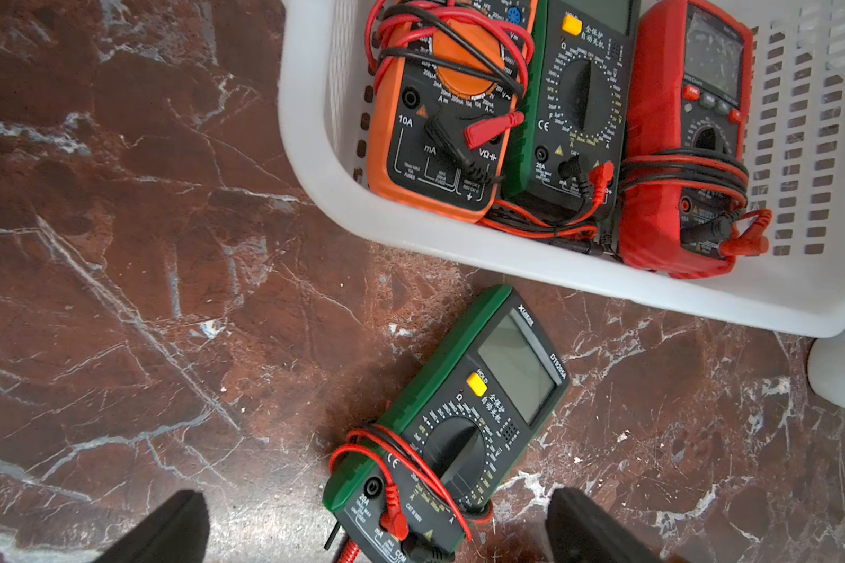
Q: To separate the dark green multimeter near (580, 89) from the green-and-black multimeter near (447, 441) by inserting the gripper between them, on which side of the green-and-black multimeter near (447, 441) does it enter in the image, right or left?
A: right
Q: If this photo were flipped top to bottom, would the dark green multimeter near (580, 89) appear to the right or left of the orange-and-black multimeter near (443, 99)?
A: right
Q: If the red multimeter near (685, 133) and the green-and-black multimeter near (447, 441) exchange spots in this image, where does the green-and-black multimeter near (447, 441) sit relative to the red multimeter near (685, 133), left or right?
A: right
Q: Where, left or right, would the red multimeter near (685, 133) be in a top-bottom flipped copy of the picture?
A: right
